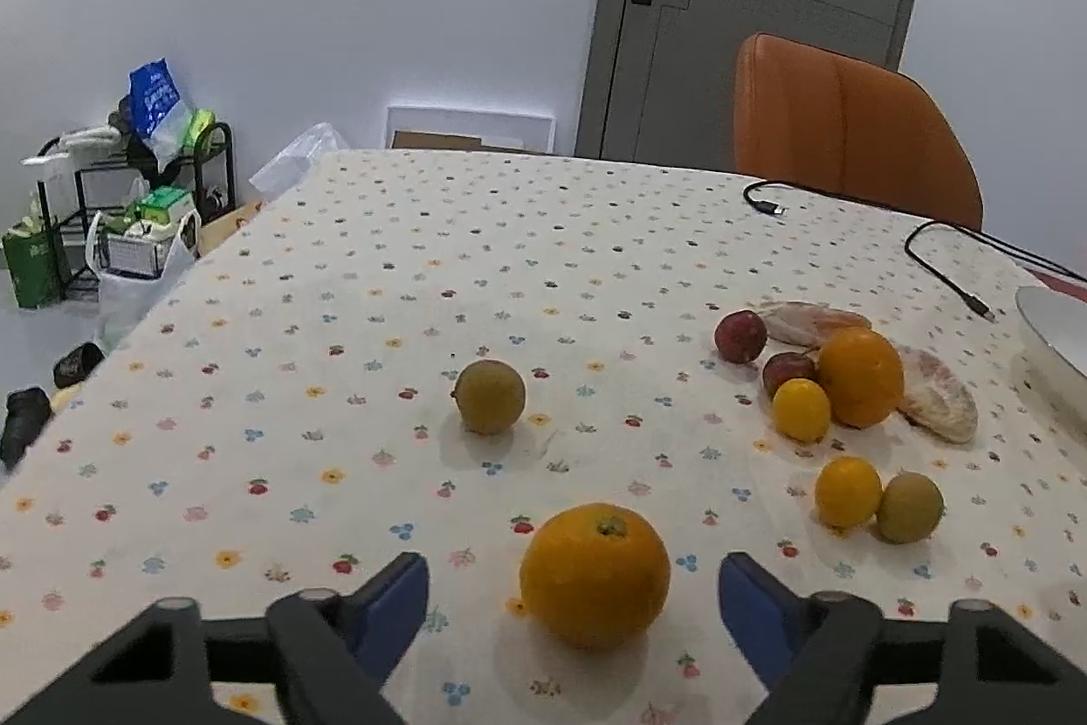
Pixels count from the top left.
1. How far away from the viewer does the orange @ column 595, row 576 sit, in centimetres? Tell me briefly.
The orange @ column 595, row 576 sits 15.9 cm from the camera.
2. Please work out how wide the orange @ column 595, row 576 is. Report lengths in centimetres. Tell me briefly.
The real-world width of the orange @ column 595, row 576 is close to 3.9 cm.
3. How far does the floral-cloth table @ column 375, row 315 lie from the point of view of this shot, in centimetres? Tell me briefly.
The camera is separated from the floral-cloth table @ column 375, row 315 by 30.3 cm.
